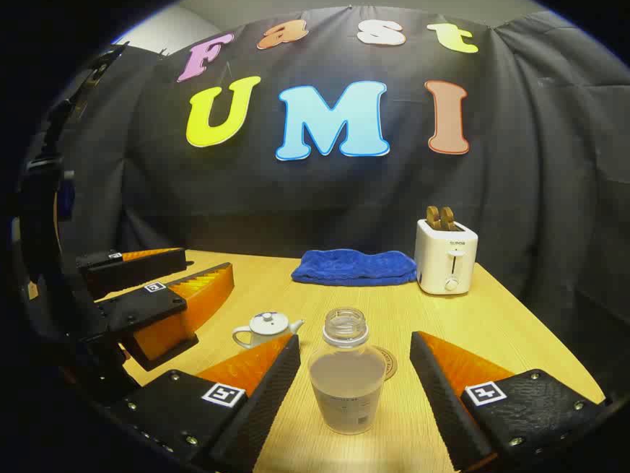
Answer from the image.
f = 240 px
Operator: Now determine: point (411,224) or point (467,308), which is farther from the camera? Format: JSON
Robot: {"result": "point (411,224)"}
Operator: Range to point (413,404) in centimeters? Format: JSON
Robot: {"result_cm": 18.7}
Operator: What depth would a depth sensor at the camera report for point (432,289) in centimeters? Format: JSON
Robot: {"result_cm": 42.1}
Operator: What depth does the camera see point (517,221) at in centimeters? Format: JSON
Robot: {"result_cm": 47.4}
